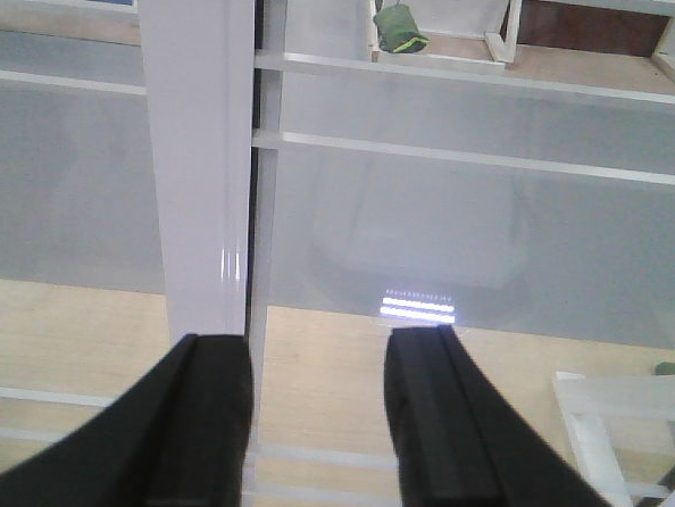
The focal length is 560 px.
Of pixel x=3, y=82 and pixel x=217, y=384, nearest the camera position is pixel x=217, y=384.
Taking depth into account, pixel x=217, y=384 and pixel x=110, y=489 are 3.1 centimeters apart.
The actual distance between pixel x=518, y=158 and pixel x=96, y=39 is close to 32.9 centimeters.
Seen from the camera, pixel x=383, y=7 lies at a depth of 37.2 centimeters.
Measured point to point, pixel x=525, y=496 and pixel x=383, y=7 are 35.9 centimeters apart.
Pixel x=518, y=158 is at a depth of 44.4 centimeters.
The distance from the camera to pixel x=96, y=39 is 39.9 centimeters.
Pixel x=110, y=489 has a depth from the camera of 6.6 centimeters.
